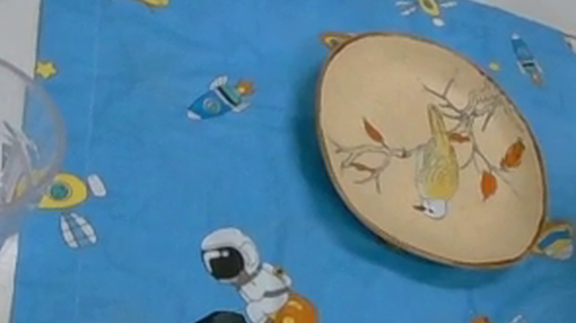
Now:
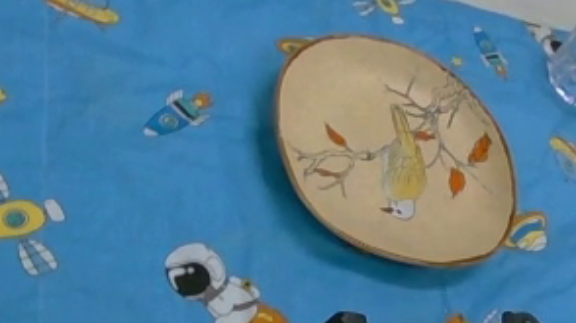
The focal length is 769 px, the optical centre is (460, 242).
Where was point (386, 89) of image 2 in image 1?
[424, 88]
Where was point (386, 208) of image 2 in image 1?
[419, 206]
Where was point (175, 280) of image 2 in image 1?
[210, 263]
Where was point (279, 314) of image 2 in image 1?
[309, 303]
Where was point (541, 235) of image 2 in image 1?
[568, 244]
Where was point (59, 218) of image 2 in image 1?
[101, 193]
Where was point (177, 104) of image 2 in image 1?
[220, 90]
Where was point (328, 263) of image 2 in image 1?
[359, 256]
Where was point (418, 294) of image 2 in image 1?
[445, 294]
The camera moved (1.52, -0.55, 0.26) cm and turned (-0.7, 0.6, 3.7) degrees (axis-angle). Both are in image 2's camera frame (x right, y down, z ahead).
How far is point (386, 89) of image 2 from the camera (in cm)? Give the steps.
Match in image 1: (424, 88)
Lens distortion: small
With the camera's turn undone = (424, 88) rotated by (0.7, -0.6, -3.7) degrees = (406, 81)
Disparity in x = 406 − 386 = 20 px
Pixels from centre = 406 − 460 = -54 px
Depth = (focal length × move right − pixels from centre × move ahead) ÷ disparity = (769 × 1.52 − (-54) × 0.26) ÷ 20 = (1168.88 − (-14.04)) ÷ 20 = 1182.92 ÷ 20 = 59.1 cm
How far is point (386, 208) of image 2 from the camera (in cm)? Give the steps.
Match in image 1: (419, 206)
Lens distortion: small
With the camera's turn undone = (419, 206) rotated by (0.7, -0.6, -3.7) degrees = (408, 200)
Disparity in x = 408 − 386 = 22 px
Pixels from centre = 408 − 460 = -52 px
Depth = (focal length × move right − pixels from centre × move ahead) ÷ disparity = (769 × 1.52 − (-52) × 0.26) ÷ 22 = (1168.88 − (-13.52)) ÷ 22 = 1182.4 ÷ 22 = 53.7 cm
